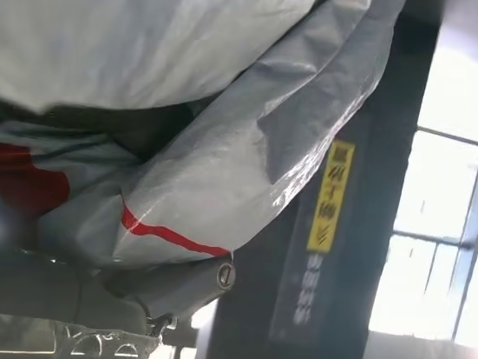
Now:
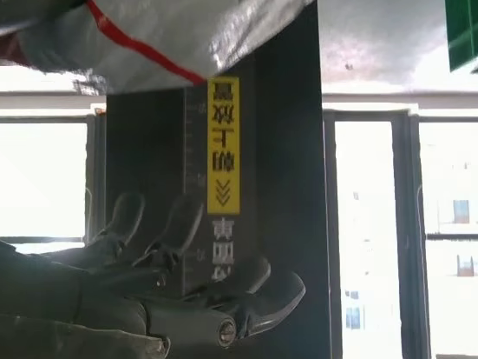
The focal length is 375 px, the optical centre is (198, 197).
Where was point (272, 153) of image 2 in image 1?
[363, 211]
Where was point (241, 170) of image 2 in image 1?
[339, 216]
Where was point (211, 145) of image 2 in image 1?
[321, 197]
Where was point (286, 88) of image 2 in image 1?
[385, 162]
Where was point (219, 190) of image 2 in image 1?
[319, 233]
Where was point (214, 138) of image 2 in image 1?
[325, 191]
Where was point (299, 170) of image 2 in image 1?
[377, 227]
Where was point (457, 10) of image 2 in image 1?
out of view
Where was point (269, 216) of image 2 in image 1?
[348, 258]
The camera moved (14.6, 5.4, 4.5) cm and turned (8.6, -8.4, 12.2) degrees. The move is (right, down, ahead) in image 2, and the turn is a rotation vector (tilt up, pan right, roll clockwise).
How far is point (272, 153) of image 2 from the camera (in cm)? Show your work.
In image 1: (363, 211)
Lens distortion: small
With the camera's turn undone = (363, 211) rotated by (-8.6, 8.4, -12.2) degrees = (441, 226)
Parallax in x = 441 - 272 = 169 px
Pixels from centre = 441 - 198 = 243 px
Depth = (focal length × move right - pixels from centre × move ahead) / parallax = (375 × 14.6 - 243 × 4.5) / 169 = (5475 - 1093.5) / 169 = 4381.5 / 169 = 25.9 cm
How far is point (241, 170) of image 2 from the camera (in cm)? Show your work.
In image 1: (339, 216)
Lens distortion: small
With the camera's turn undone = (339, 216) rotated by (-8.6, 8.4, -12.2) degrees = (415, 237)
Parallax in x = 415 - 241 = 174 px
Pixels from centre = 415 - 198 = 217 px
Depth = (focal length × move right - pixels from centre × move ahead) / parallax = (375 × 14.6 - 217 × 4.5) / 174 = (5475 - 976.5) / 174 = 4498.5 / 174 = 25.9 cm
